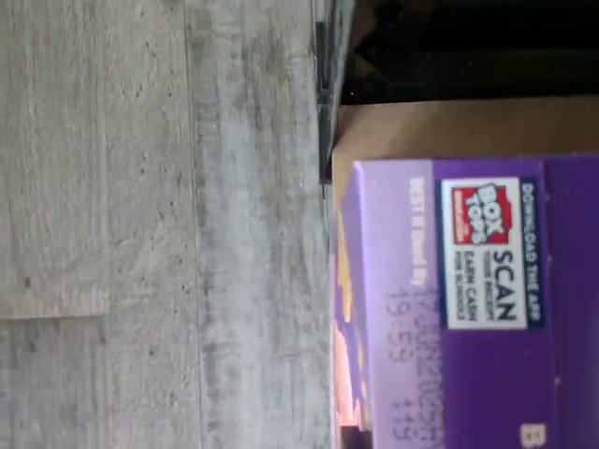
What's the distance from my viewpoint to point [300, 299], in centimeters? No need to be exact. Approx. 38 centimeters.
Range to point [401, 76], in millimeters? Approx. 256 millimeters.
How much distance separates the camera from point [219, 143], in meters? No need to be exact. Approx. 0.38 meters.
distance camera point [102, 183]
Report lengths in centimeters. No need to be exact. Approx. 38 centimeters.
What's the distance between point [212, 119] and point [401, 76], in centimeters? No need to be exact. Approx. 17 centimeters.
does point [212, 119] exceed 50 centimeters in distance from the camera No.
